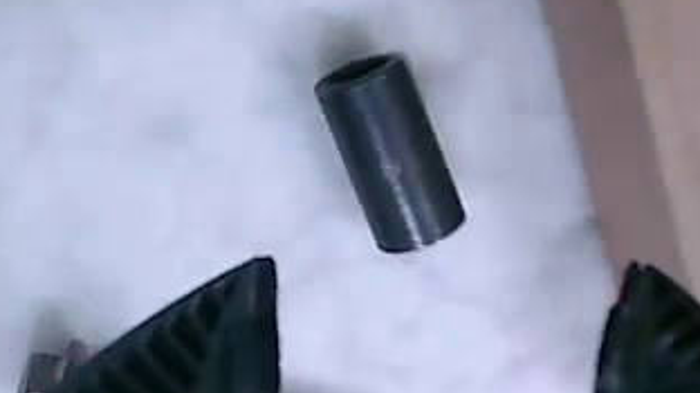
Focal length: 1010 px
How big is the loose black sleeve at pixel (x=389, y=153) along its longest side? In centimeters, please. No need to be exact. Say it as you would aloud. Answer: Four centimetres.
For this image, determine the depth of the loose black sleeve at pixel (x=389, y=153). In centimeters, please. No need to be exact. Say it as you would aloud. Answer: Eighteen centimetres.
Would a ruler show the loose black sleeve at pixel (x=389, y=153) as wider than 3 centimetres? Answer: No.
